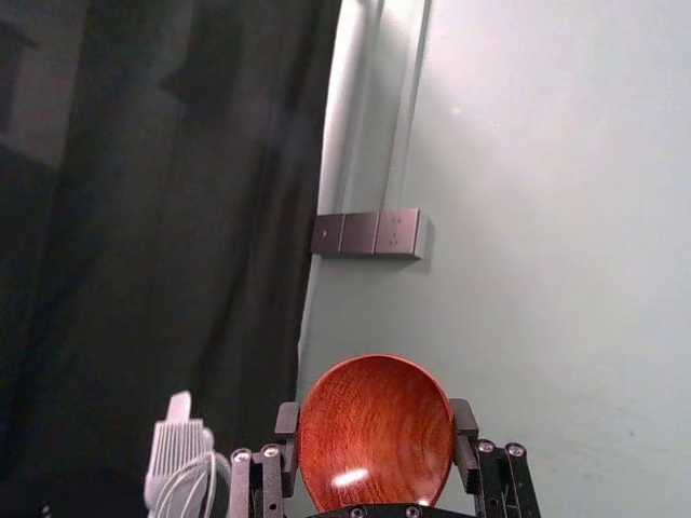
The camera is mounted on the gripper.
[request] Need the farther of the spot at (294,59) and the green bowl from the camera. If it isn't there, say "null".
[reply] null
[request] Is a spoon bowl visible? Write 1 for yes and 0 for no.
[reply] 1
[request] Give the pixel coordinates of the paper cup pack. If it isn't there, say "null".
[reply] null
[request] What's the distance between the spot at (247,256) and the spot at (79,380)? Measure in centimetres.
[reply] 37.6
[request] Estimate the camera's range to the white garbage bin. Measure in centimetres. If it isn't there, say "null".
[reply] null
